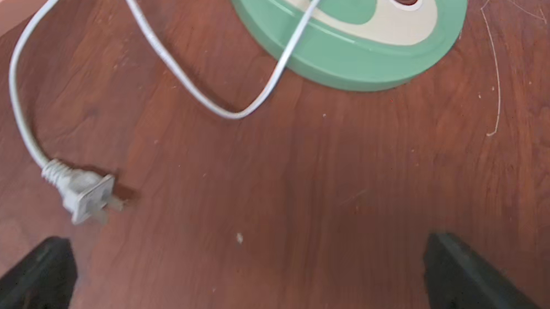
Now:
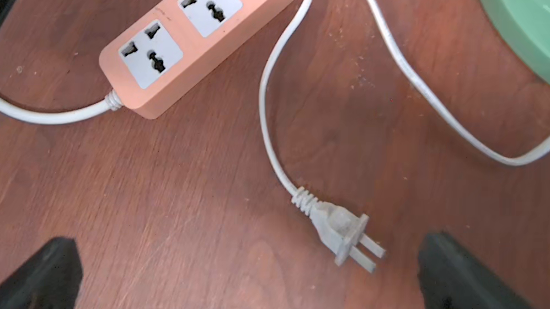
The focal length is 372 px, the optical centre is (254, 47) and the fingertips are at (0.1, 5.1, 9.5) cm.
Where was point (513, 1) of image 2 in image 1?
out of view
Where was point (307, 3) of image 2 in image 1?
out of view
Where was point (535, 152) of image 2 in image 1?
[252, 106]
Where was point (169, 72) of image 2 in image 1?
out of view
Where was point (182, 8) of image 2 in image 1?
out of view
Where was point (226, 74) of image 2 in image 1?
out of view
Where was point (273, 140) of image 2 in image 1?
[28, 119]
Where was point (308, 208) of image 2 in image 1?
[55, 177]
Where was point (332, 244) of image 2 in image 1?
[71, 205]
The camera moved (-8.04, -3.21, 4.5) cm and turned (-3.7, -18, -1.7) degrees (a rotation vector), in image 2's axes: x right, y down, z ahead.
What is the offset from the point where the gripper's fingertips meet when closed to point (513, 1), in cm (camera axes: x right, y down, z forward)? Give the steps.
Match in image 1: out of view, so can't triangulate
Estimated depth ≈ 23.6 cm
Right of the camera ≈ 16.6 cm
Down from the camera ≈ -2.7 cm
From the fingertips = (right, down, depth) − fingertips = (16.6, -2.7, 23.6) − (0.1, 5.1, 9.5) = (16.5, -7.8, 14.1) cm
Between the fingers? no
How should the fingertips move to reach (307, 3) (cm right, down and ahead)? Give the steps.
Match in image 1: out of view, so can't triangulate
Estimated depth ≈ 27.5 cm
Right of the camera ≈ 4.0 cm
Down from the camera ≈ -3.0 cm
From the fingertips = (right, down, depth) − fingertips = (4.0, -3.0, 27.5) − (0.1, 5.1, 9.5) = (3.9, -8.1, 18.0) cm
Between the fingers? no
